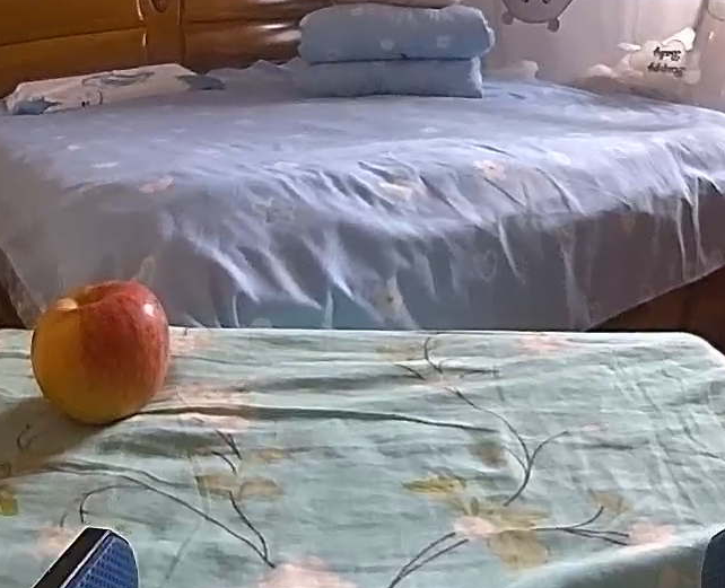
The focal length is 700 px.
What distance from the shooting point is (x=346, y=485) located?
0.367m

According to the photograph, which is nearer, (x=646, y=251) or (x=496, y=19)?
(x=646, y=251)

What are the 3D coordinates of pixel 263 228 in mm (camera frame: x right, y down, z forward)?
(-93, -62, 653)

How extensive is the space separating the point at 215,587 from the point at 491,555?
0.431 ft

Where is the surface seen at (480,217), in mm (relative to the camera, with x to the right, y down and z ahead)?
(133, -88, 783)

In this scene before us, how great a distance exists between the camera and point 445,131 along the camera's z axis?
49.34 inches

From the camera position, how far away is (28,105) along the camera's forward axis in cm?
187.9

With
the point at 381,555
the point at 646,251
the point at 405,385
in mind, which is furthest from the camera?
the point at 646,251

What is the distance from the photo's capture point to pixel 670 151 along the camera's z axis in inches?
44.19

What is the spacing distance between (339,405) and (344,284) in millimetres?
230

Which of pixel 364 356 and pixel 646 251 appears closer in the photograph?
pixel 364 356

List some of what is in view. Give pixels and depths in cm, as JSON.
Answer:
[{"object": "apple", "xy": [103, 351], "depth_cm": 39.7}, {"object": "large blue bed", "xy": [380, 191], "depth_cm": 75.0}, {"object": "table", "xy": [425, 496], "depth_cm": 35.6}]

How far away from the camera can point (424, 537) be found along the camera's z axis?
0.326m

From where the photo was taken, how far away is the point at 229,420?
0.425 metres

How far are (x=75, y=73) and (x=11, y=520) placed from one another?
234.4 cm

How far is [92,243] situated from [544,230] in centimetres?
52.4

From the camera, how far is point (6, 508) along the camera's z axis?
340 mm

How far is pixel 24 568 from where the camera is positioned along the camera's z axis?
29.8 cm
